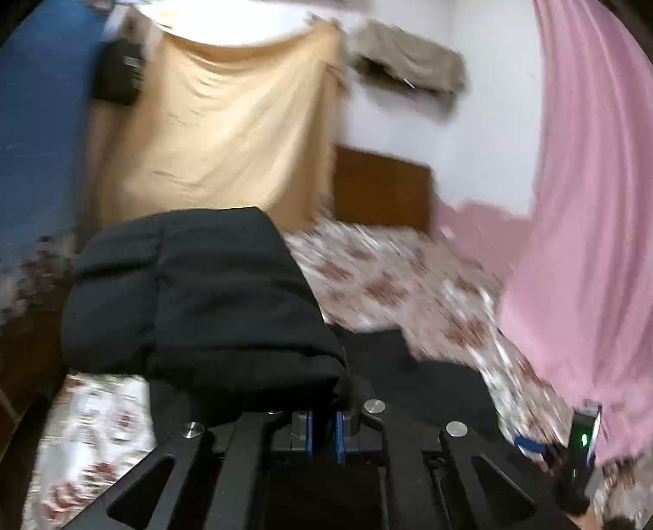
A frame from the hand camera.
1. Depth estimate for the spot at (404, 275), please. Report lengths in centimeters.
Maybe 98.2 cm.
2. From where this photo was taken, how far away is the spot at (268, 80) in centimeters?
Depth: 118.9 cm.
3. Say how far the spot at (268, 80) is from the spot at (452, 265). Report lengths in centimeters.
I'd say 136.1 cm.
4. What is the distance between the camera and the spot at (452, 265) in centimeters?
Close to 118.0 cm.
